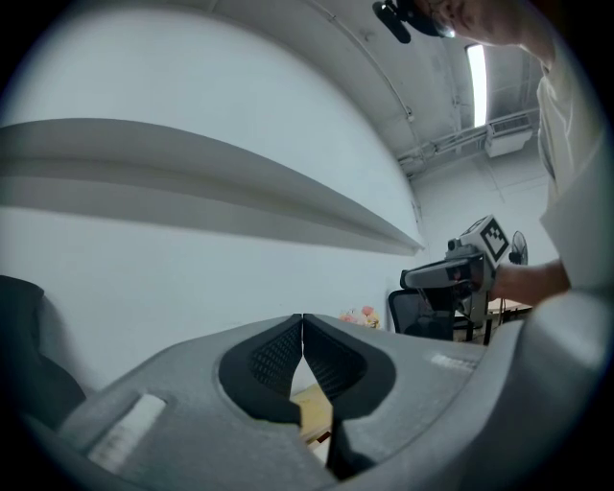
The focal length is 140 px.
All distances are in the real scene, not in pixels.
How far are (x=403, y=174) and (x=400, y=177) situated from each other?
71.6 cm

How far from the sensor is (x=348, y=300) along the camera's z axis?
69.7 centimetres

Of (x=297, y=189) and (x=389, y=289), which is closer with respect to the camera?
(x=297, y=189)

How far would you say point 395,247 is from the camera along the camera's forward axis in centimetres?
139.3

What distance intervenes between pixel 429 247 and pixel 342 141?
3166 mm

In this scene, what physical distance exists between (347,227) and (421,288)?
2.158ft

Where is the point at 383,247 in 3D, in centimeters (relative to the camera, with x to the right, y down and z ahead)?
(64.9, 3.4, 114.5)

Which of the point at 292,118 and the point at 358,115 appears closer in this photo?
the point at 292,118

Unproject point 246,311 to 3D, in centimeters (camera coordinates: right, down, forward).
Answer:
(-17.5, 19.5, 38.0)

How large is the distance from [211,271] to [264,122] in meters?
0.45

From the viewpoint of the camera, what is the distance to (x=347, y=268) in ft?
2.42

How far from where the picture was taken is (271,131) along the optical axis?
34.7cm

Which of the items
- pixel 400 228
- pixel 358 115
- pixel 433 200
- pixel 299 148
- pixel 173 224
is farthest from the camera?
pixel 433 200

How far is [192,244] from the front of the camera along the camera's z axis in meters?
0.32

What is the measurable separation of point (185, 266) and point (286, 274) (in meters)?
0.31

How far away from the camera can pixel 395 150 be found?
2.09 metres

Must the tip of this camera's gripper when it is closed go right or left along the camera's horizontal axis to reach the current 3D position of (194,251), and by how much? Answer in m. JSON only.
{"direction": "left", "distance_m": 0.300}

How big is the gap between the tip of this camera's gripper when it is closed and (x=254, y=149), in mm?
361

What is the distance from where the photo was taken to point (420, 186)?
2.66m

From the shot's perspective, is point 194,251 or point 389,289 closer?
point 194,251

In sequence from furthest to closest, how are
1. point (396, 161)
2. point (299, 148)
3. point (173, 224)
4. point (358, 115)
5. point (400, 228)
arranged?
1. point (396, 161)
2. point (358, 115)
3. point (400, 228)
4. point (299, 148)
5. point (173, 224)

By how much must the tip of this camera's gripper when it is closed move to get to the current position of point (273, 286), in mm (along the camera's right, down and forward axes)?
(-114, 84, 344)

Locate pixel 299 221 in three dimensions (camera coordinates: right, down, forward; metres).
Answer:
(-0.027, -0.093, 0.579)

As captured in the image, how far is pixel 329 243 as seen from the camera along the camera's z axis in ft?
2.22

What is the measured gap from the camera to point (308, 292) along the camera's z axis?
1.776 ft

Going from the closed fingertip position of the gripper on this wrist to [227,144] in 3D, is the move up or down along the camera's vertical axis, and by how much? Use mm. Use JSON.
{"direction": "up", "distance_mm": 272}

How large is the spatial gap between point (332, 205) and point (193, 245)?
53.2 cm
